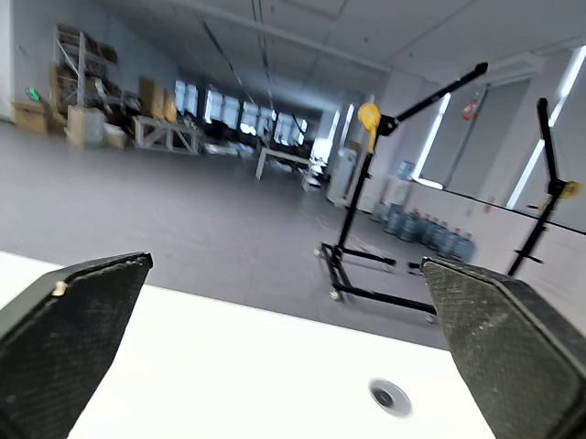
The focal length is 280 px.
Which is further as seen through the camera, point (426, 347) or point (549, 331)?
point (426, 347)

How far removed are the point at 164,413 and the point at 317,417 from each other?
16.6 centimetres

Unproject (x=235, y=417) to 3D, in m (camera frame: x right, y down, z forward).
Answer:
(-0.061, 0.190, 0.298)

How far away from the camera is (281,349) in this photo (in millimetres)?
408

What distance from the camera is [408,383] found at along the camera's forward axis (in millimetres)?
411

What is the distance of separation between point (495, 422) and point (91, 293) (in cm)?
10.0

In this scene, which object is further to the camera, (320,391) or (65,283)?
(320,391)

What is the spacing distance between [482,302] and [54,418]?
98 mm

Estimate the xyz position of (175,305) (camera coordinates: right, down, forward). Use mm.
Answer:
(-184, 104, 437)

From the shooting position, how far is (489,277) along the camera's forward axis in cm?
6.8

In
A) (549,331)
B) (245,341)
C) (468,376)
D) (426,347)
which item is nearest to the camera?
(549,331)

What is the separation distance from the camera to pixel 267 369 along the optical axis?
371mm

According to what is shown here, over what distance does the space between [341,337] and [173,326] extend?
267 mm

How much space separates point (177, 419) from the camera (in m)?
0.280

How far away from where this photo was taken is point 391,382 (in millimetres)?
404

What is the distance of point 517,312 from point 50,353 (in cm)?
9.5

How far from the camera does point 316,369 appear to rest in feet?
1.281

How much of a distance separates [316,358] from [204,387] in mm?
163

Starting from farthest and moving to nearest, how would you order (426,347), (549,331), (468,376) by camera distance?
(426,347), (468,376), (549,331)

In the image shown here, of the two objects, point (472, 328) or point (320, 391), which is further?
point (320, 391)

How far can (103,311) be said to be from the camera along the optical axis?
73 mm

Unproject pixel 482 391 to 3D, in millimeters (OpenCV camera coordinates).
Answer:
(46, 37, 68)

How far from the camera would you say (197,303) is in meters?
0.457
